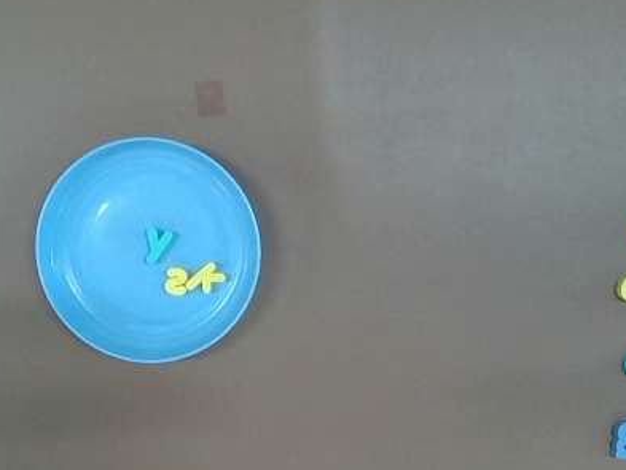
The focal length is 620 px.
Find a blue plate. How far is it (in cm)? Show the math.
Location: (137, 185)
Opposite edges: (67, 169), (228, 330)
Size in the image = √((228 − 67)² + (330 − 169)²) = 228 px
Real size ≈ 19.8 cm
Depth = focal length × real size ÷ size in the image = 620 × 19.8 ÷ 228 = 53.8 cm
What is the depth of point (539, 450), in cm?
58.3
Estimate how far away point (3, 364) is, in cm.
58.2
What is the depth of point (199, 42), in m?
0.54
